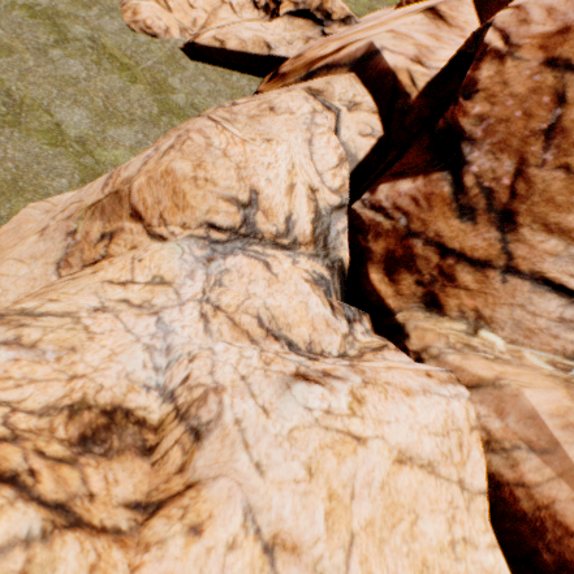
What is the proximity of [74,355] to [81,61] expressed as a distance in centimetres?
1004

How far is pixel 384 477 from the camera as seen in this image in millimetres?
4118

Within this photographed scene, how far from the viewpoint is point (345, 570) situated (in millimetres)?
3519

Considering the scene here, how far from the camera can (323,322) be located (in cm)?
607

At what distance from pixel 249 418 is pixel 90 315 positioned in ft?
7.39

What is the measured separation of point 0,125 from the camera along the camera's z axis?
9.34m

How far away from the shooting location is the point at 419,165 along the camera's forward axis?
6.80 metres

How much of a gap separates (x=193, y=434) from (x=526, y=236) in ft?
16.5

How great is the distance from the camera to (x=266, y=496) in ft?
12.2

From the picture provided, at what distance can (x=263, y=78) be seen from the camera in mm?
12605

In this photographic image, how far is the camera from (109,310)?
5096 mm

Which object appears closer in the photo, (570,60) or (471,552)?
(471,552)

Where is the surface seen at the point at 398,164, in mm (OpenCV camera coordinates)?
(2008, -2218, 7322)

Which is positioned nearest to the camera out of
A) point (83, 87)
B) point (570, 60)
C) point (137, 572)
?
point (137, 572)

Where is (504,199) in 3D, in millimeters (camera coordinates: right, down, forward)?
(3076, -1254, 5825)

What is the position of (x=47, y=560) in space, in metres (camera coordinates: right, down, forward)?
(-1.39, 1.57, 2.56)

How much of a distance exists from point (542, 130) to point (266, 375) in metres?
4.95

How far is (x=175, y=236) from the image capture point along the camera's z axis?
21.4 ft

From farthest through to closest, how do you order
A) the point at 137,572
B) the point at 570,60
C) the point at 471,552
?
the point at 570,60 > the point at 471,552 > the point at 137,572

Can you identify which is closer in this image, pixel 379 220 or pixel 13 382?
pixel 13 382

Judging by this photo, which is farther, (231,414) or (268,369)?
(268,369)

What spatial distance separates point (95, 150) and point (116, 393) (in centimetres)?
768

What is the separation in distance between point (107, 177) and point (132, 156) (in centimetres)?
269
